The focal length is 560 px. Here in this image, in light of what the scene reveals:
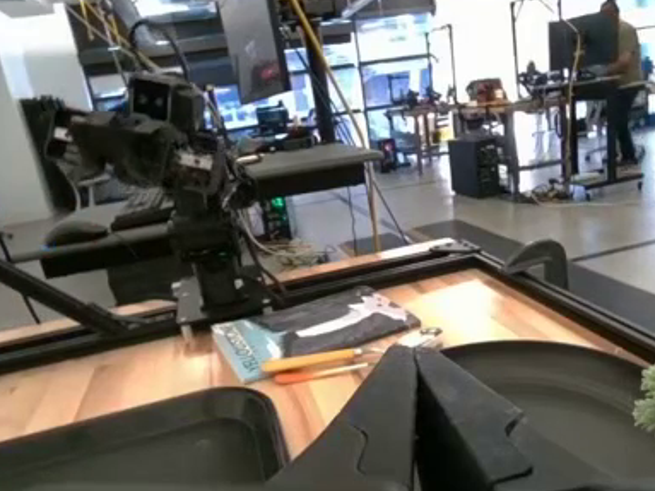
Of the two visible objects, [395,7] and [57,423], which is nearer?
[57,423]

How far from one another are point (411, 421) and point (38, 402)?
643mm

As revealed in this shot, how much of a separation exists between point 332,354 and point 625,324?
300mm

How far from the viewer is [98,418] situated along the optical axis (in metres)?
0.511

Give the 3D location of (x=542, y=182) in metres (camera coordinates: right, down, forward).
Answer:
(2.052, -0.598, 5.163)

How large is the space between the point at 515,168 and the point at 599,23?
1.349 m

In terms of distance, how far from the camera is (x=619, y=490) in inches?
1.45

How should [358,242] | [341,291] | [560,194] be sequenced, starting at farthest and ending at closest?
[560,194], [358,242], [341,291]

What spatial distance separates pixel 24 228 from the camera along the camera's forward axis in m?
5.514

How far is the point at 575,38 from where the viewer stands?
4414 millimetres

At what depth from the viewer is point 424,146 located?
220.63 inches

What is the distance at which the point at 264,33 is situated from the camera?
1.157 metres

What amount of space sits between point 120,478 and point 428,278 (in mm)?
493

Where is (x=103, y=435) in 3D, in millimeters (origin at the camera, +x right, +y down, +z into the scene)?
(-201, 172, 504)

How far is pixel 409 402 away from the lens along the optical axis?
7.8 centimetres

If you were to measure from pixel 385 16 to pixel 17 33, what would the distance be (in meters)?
3.418

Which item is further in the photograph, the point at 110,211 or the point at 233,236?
the point at 110,211

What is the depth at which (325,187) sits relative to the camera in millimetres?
1205

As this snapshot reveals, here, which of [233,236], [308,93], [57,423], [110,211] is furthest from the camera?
[308,93]

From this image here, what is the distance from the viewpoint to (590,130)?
4.961 meters

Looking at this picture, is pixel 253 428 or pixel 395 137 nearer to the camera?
pixel 253 428

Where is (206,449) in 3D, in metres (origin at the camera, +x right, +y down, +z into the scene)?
(-0.102, 0.173, 0.470)
